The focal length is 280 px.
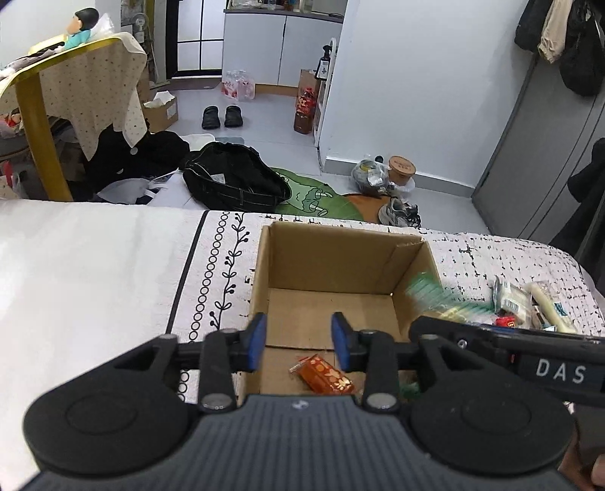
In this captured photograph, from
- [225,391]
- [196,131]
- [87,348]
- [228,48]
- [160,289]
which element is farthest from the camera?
[228,48]

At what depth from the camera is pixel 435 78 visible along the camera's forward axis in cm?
99.8

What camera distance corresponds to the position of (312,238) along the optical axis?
260 mm

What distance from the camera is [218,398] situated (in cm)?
6.1

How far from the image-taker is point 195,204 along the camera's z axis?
34.80 inches

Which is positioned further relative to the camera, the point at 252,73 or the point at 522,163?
the point at 252,73

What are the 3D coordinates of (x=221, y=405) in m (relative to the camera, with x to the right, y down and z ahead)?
(-0.019, 0.037, 0.058)

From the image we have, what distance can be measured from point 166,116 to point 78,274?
1551 mm

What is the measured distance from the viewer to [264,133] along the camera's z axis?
158.3cm

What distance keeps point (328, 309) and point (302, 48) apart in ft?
7.52

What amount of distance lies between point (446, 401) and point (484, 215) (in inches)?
64.55

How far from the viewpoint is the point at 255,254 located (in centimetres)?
35.0

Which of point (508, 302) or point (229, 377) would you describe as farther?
point (508, 302)

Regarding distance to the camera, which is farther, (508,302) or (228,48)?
(228,48)

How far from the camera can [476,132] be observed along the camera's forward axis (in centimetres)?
115.9

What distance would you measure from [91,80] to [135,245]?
75.0cm

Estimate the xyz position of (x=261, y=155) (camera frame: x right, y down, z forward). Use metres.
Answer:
(-0.199, -0.506, 1.405)

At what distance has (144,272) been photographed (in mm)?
307

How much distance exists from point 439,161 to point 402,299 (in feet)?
4.34

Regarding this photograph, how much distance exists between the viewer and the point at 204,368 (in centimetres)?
7.4

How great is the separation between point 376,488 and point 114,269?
366mm

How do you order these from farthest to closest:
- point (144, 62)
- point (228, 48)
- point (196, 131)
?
1. point (228, 48)
2. point (196, 131)
3. point (144, 62)

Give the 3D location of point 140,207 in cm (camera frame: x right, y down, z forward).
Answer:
(-24.2, -6.7, 37.6)
